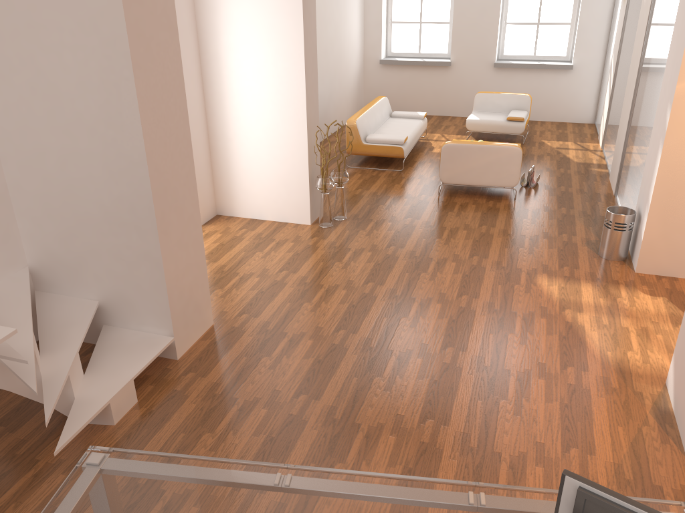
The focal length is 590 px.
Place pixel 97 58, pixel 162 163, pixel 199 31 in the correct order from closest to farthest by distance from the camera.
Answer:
pixel 97 58
pixel 162 163
pixel 199 31

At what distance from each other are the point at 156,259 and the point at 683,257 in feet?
14.1

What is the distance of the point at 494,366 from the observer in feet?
13.1

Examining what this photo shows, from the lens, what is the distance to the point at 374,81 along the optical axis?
11.5 m

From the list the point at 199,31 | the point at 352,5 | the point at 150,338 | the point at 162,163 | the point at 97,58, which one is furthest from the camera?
the point at 352,5

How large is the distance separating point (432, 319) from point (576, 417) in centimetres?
133

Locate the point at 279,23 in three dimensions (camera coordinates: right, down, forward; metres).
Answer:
(-0.59, -2.19, 5.55)

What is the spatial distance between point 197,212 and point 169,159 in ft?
1.63

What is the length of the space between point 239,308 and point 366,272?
1.21 m

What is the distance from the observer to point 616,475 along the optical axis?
310 centimetres

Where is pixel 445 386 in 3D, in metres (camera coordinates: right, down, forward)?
(0.66, 0.83, 3.80)

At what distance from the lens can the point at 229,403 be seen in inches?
145

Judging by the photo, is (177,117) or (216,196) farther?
(216,196)

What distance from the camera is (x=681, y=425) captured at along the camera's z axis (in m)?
3.36

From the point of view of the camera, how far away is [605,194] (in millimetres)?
7136

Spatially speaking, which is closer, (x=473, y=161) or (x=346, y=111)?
(x=473, y=161)

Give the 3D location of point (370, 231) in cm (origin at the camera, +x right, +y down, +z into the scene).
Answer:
(29, -26, 616)

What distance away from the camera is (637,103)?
6377mm

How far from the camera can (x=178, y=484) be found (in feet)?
6.91

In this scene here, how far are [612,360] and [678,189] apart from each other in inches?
68.9

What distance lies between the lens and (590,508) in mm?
1551

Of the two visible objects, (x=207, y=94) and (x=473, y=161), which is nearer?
(x=207, y=94)

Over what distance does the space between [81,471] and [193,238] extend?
214cm
